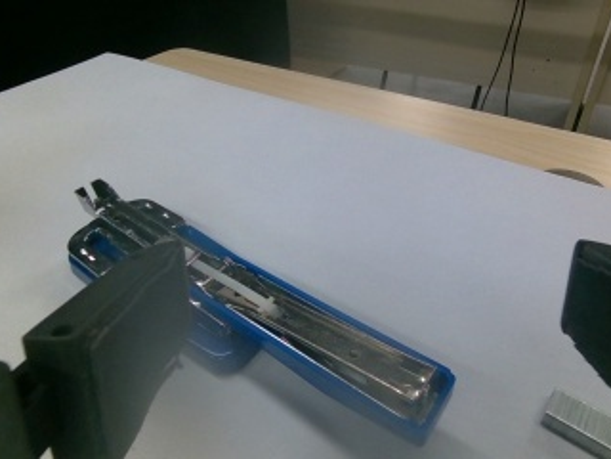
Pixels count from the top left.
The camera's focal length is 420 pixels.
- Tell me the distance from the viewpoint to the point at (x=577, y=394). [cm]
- 15.2 cm
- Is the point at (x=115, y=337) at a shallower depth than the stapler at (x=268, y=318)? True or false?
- true
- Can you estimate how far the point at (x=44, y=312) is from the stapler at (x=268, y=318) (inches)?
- 5.3 in
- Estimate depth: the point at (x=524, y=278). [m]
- 0.196 m
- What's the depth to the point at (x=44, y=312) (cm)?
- 22.2 cm
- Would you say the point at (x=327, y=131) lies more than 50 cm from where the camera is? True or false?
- false
